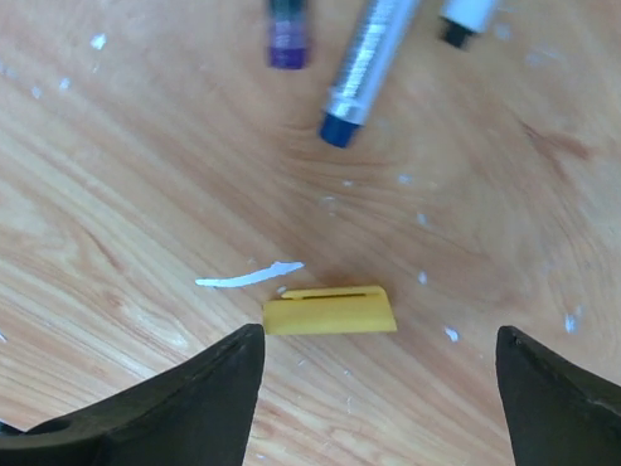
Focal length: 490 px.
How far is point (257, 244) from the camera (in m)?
0.149
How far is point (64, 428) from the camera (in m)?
0.072
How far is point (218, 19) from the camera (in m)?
0.118
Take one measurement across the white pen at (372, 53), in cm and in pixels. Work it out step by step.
Actual size ≈ 1.1 cm
Opposite edges: (351, 44), (391, 62)
Size in the image = √((391 - 351)² + (62 - 44)²) = 44 px
